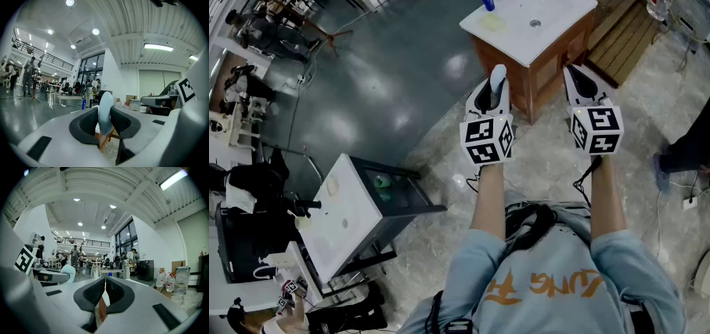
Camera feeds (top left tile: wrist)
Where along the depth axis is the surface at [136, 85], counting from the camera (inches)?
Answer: It's about 98.9 inches away.
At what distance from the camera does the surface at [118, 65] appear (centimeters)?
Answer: 289.0 centimeters from the camera.
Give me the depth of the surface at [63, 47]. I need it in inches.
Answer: The surface at [63, 47] sits about 151.6 inches away.
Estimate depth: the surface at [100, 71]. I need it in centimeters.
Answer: About 418.6 centimeters from the camera.
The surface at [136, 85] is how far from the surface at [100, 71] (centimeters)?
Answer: Looks like 295.6 centimeters.
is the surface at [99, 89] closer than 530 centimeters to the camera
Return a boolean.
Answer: true
